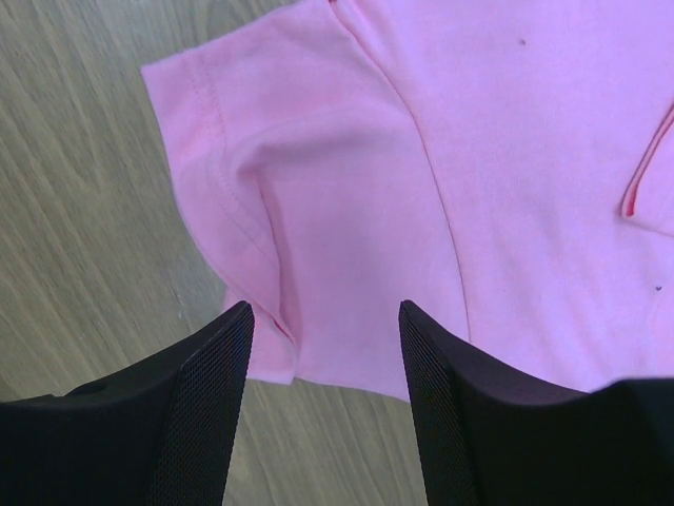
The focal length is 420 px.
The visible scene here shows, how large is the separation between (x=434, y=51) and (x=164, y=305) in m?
0.163

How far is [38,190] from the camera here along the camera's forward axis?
173 mm

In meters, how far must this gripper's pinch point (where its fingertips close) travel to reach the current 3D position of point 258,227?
0.046

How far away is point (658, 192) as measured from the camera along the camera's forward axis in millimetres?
195

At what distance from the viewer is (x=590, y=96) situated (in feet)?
0.574

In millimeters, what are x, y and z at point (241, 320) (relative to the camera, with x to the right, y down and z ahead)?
(-31, 20, 131)

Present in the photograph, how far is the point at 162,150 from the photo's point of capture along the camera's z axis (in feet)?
0.565

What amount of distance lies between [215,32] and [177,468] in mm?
149

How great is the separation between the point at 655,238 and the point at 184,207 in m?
0.222

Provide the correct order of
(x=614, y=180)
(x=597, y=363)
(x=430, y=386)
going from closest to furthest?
1. (x=430, y=386)
2. (x=614, y=180)
3. (x=597, y=363)

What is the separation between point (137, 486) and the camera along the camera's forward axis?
0.068 meters

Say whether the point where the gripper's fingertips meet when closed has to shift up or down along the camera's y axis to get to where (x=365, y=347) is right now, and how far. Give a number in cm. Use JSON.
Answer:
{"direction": "down", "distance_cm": 2.7}

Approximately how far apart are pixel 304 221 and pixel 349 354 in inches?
2.91

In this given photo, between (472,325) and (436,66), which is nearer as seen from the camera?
(436,66)

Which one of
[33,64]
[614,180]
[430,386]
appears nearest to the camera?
[430,386]

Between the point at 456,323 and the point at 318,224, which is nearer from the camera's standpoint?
the point at 318,224

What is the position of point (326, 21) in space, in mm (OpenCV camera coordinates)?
(-5, -90, 158)

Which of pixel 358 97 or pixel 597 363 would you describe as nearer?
pixel 358 97

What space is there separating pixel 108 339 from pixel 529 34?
0.231 m

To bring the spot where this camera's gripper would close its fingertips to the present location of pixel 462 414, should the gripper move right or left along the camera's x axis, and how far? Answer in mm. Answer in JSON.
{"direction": "right", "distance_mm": 27}

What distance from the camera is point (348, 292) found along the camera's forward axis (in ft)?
0.657

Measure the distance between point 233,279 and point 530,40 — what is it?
15.7 cm

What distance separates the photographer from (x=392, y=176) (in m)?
0.182

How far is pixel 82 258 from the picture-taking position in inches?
7.28

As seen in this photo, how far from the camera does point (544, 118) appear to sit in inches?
6.97

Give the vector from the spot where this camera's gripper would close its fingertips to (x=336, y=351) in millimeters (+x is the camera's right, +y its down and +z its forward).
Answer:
(4, 29, 63)

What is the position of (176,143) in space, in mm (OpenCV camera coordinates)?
(-66, -45, 167)
